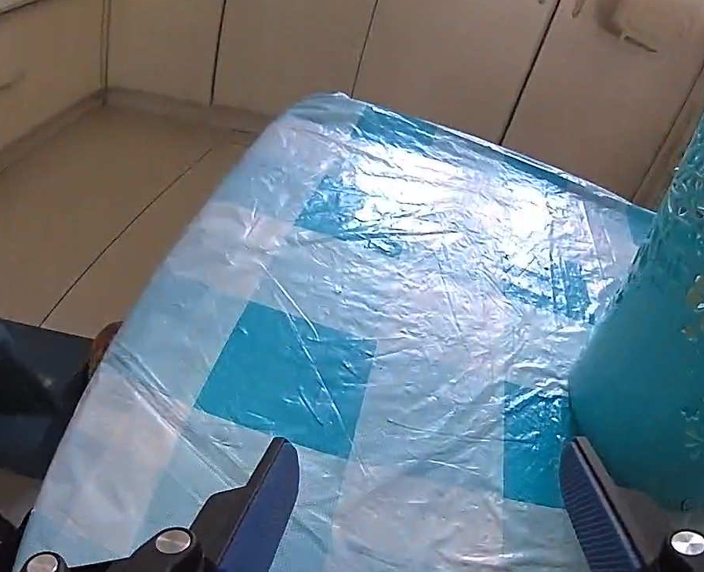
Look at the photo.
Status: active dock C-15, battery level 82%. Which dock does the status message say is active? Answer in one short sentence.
The active dock is C-15.
Which of these is closer to the viewer: the surface at (x=701, y=414) or the blue-checked desk located at (x=352, y=323)? Tell me briefly.
The surface at (x=701, y=414) sits closer.
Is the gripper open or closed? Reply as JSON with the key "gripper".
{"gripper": "open"}
How long would a straight line from the blue-checked desk located at (x=352, y=323) to the surface at (x=212, y=516) be? Roughly is fine. Tell me briefly.
I'd say 13 centimeters.
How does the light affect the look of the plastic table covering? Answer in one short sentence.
It makes bright, glaring reflections on the shiny plastic.
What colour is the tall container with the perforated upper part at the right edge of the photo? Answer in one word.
Teal
